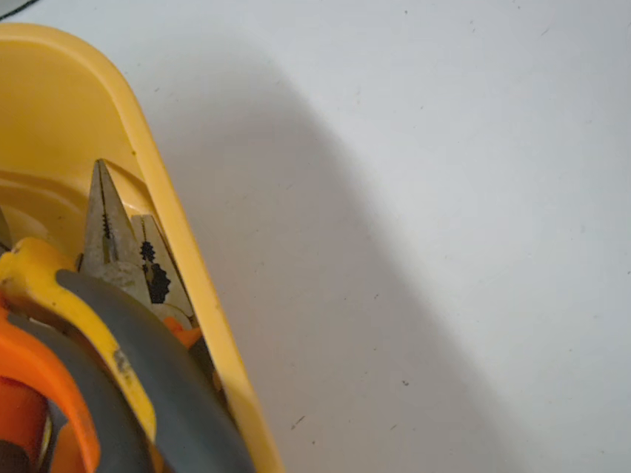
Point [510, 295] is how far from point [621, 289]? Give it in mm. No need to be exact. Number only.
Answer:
42
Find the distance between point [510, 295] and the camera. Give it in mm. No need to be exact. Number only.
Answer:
203
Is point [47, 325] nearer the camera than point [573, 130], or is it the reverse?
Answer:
point [47, 325]
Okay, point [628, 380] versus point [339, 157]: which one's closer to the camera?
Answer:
point [628, 380]
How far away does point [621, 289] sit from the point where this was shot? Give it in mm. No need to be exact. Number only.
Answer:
205
